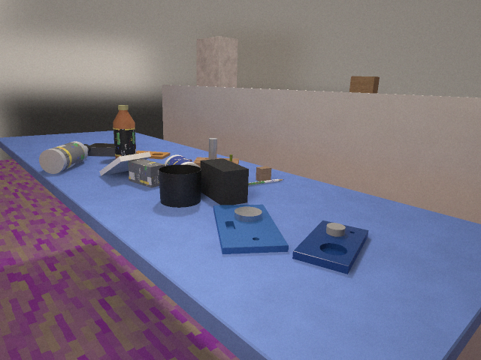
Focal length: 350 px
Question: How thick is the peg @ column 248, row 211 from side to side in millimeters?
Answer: 50

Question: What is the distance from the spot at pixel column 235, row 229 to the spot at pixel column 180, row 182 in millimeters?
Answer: 169

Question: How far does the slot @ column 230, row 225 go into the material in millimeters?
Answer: 9

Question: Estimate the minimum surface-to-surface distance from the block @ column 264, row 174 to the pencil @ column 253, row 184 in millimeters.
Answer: 13

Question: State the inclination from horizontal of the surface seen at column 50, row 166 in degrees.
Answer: 90

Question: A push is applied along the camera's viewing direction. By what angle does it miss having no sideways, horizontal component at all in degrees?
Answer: 75

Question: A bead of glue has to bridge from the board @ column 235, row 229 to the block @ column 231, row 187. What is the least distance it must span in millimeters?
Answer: 20

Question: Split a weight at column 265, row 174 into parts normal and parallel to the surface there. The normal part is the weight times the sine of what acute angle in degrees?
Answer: 0

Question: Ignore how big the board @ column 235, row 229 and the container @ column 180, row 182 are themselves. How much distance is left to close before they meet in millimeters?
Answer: 47

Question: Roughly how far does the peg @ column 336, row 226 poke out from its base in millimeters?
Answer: 12

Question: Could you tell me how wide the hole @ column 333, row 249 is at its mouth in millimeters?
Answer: 39

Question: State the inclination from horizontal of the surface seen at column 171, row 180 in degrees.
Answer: 89

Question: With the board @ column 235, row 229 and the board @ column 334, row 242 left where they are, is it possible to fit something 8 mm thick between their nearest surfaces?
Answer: Yes

